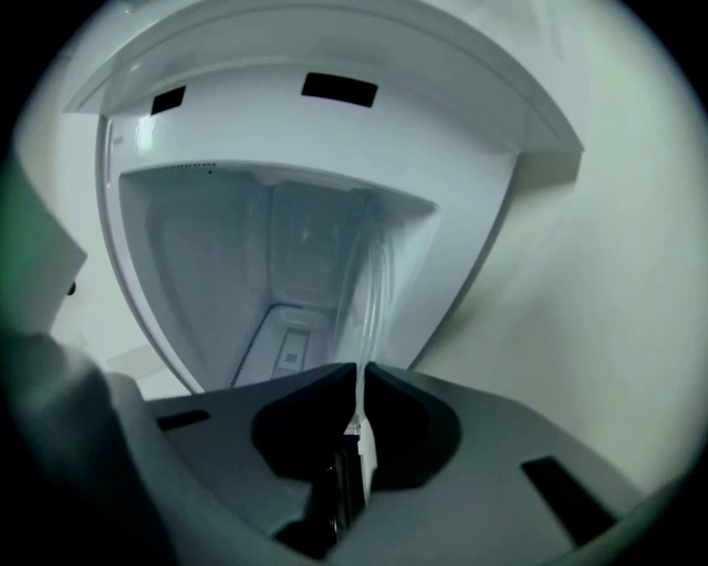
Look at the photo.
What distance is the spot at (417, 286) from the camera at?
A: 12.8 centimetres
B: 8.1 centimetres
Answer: B
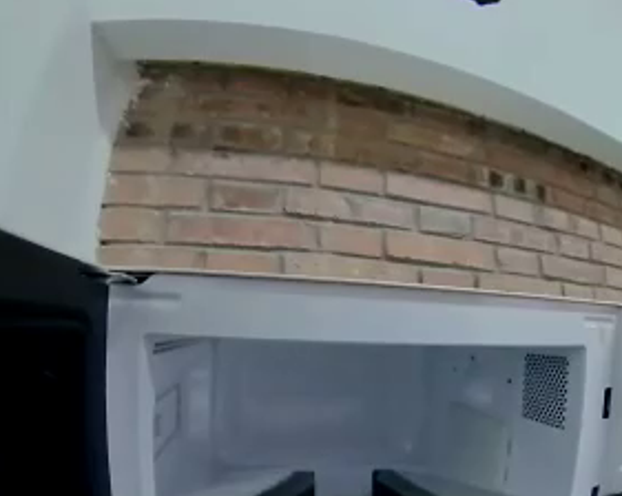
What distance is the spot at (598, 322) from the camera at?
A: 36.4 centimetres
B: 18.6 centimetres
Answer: B
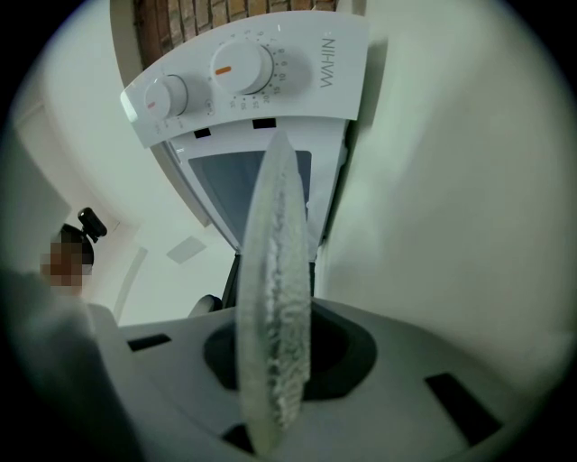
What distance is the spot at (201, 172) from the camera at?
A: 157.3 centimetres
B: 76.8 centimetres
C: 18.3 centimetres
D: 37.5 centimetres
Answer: C
